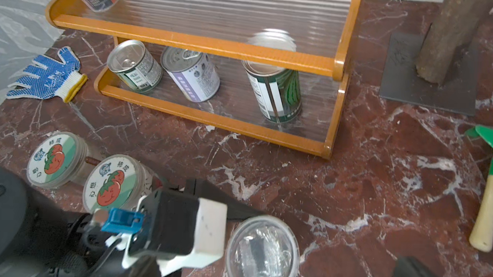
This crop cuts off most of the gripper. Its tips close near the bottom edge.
Measured only along the gripper's pointing direction, how far away from the fingertips is the green-labelled can near <274, 82>, in mm?
=> around 256 millimetres
Would lining up on the purple-labelled can near <189, 67> mean heading right? (Y/N)
=> N
How far do I need to slide sideways to line up with the green-labelled can near <274, 82>, in mm?
=> left by 4 millimetres
